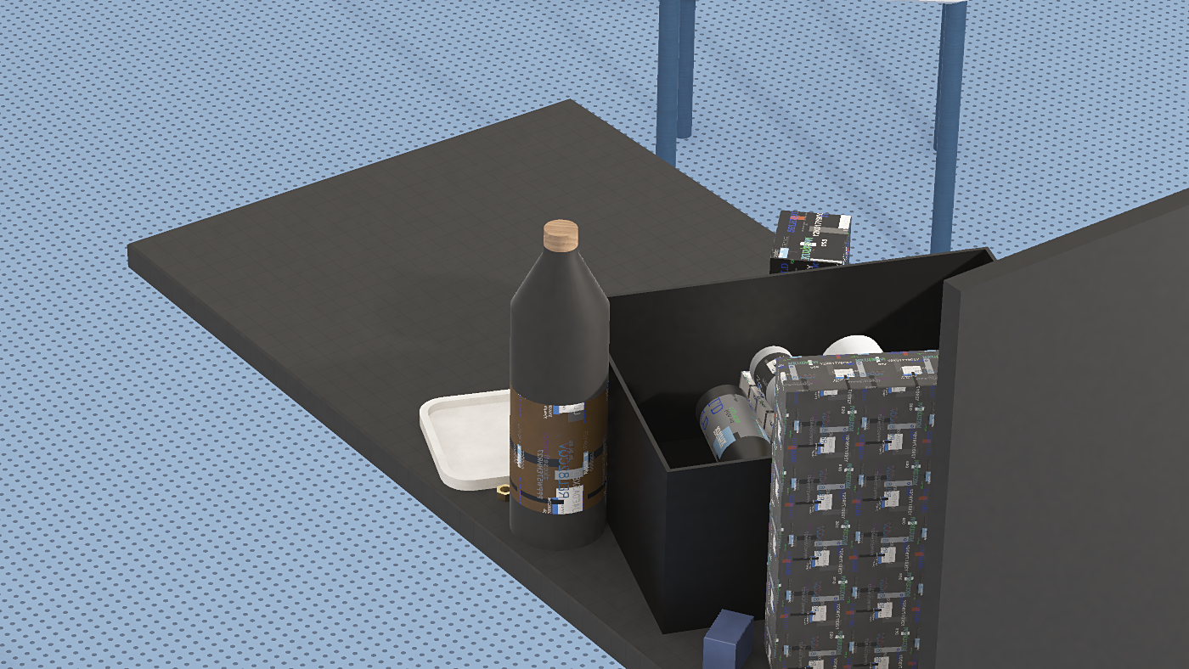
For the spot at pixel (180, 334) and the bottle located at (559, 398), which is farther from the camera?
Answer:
The spot at pixel (180, 334).
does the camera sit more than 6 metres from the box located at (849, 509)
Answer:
No.
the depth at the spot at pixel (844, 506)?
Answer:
3.52 metres.
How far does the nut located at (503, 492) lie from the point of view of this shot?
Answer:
3.84 metres.
